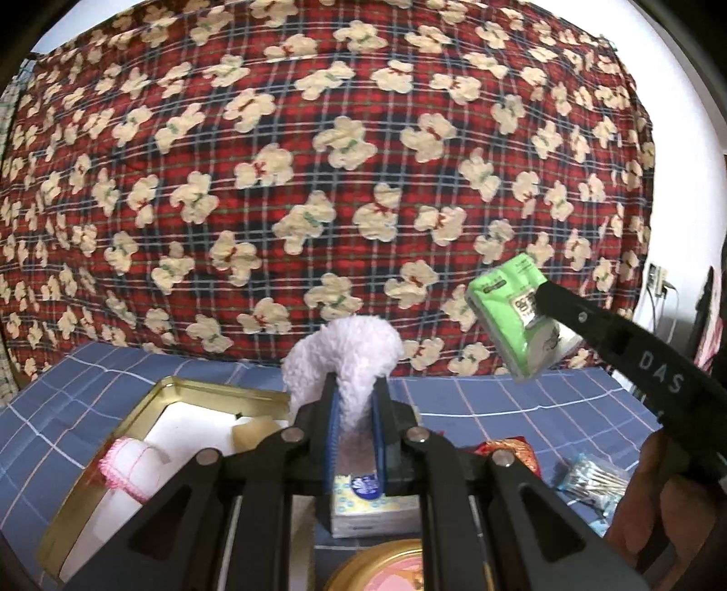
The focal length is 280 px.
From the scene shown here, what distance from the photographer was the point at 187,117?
0.264 metres

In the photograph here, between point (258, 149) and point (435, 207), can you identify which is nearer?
point (258, 149)

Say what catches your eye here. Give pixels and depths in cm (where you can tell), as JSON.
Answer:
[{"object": "gold tin", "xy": [74, 512]}, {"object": "tissue pack", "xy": [509, 313], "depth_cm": 14.3}, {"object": "round gold lid", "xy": [385, 564]}, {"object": "pink-edged white roll", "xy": [132, 468]}, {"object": "fluffy pale-pink cloth", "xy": [348, 352], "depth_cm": 11.2}, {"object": "red pouch", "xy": [514, 450]}]

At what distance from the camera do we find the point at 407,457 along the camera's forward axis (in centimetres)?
7.2

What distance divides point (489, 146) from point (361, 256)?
25.6cm

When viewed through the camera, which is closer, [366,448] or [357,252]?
[366,448]

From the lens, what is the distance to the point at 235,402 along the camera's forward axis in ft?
0.958

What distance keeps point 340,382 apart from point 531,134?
0.486 m

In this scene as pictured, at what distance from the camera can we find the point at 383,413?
0.090 m

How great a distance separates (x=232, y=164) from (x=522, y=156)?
0.429m

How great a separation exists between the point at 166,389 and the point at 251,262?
198mm

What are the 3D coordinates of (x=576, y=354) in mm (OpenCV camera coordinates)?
(496, 98, 473)

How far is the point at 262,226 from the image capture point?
32.8 centimetres

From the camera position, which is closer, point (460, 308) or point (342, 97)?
point (342, 97)

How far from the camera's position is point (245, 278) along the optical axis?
1.164 ft

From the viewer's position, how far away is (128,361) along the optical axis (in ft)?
1.150

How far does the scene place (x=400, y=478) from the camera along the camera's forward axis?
0.065 meters

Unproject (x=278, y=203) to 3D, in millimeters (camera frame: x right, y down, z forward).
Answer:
(-96, -134, 319)
